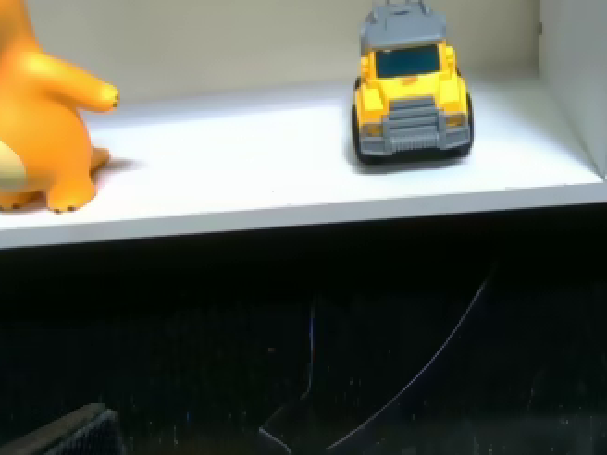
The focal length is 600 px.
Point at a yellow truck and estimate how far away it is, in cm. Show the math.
Position in the image: (413, 102)
Edges: (357, 84), (460, 75)
Size in the image = √((460 - 357)² + (84 - 75)²) = 103 px
Physical size ≈ 5.3 cm
Distance = focal length · physical size / size in the image = 600 · 5.3 / 103 = 30.9 cm
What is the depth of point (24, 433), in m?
0.319
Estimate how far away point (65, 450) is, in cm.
8.4
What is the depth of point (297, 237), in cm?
46.8
